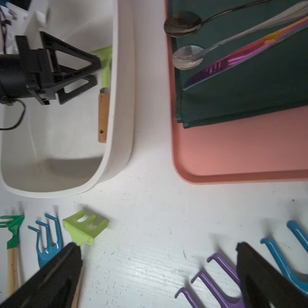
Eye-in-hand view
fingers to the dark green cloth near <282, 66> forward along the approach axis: 0.16 metres.
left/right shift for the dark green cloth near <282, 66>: Right: 0.14 metres.
